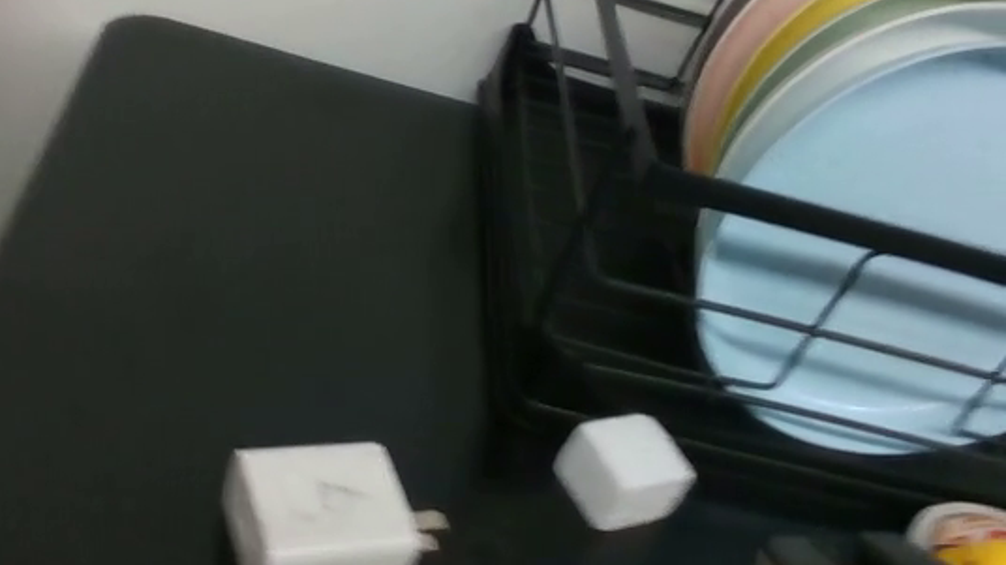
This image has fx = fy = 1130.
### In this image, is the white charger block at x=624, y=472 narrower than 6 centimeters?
Yes

